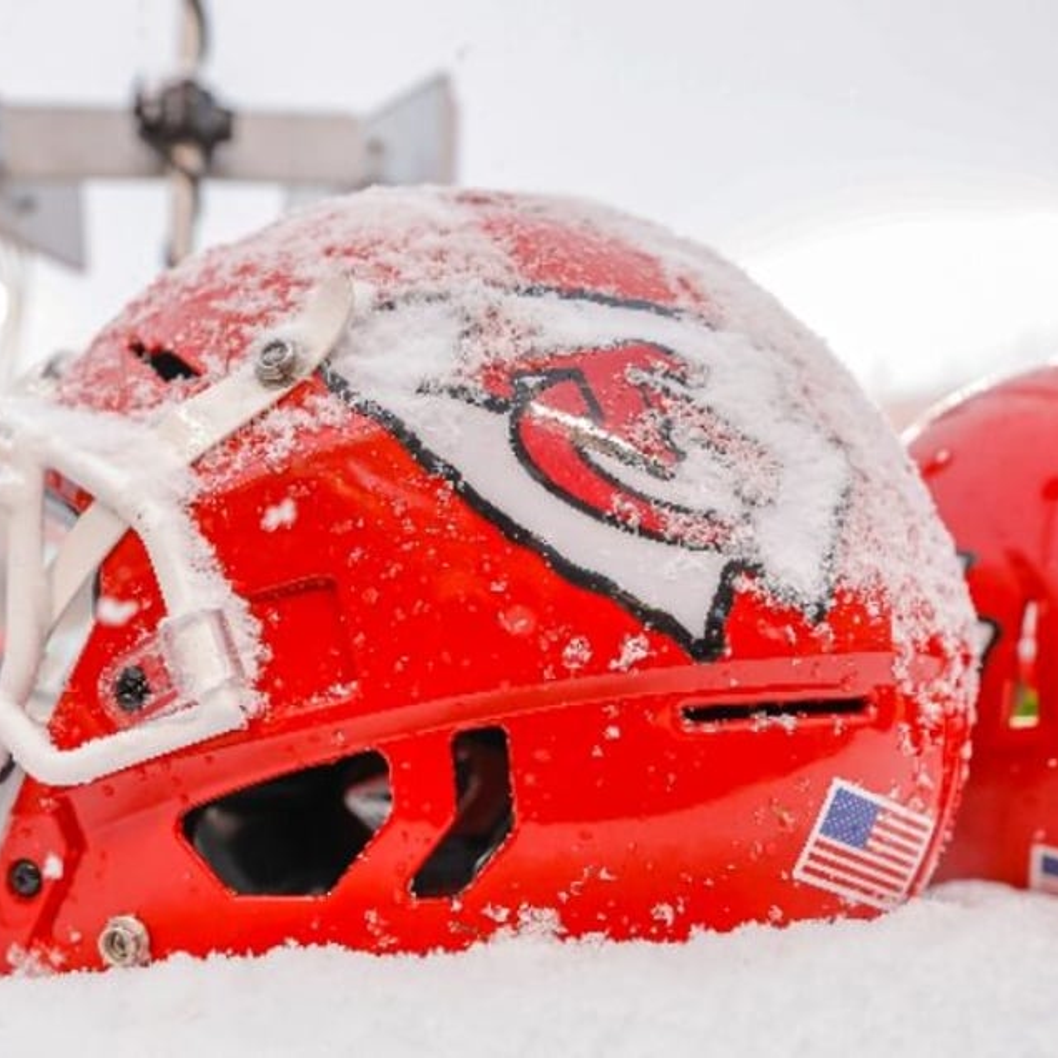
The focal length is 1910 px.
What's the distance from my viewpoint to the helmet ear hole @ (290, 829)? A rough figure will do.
27 inches
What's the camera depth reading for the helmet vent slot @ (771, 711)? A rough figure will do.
20 inches
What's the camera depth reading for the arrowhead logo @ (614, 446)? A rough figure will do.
20 inches
